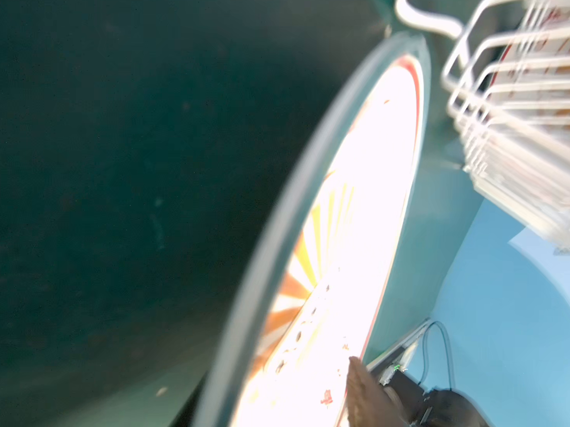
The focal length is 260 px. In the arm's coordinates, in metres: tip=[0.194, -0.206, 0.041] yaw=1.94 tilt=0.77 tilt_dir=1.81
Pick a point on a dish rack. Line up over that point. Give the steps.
Dish rack: at (556, 108)
Going straight down, the gripper lands at: (260, 346)
Gap right in the image ≈ 0.257 m
Gap up in the image ≈ 0.058 m
Image right, in the arm's axes = (cos(yaw), sin(yaw)) = (cos(1.94), sin(1.94)) = (-0.361, 0.933)
Image up, in the arm's axes = (-sin(yaw), cos(yaw)) = (-0.933, -0.361)
Move = gap right × image right + gap up × image up = 0.257 × (-0.361, 0.933) + 0.058 × (-0.933, -0.361) = (-0.147, 0.219) m
New position = tip + move = (0.194, -0.206) + (-0.147, 0.219) = (0.047, 0.013) m
Length of the move = √((-0.147)² + 0.219²) = 0.264 m
Lined up before the move (within 0.02 m)? 0.264 ≥ 0.02, so no
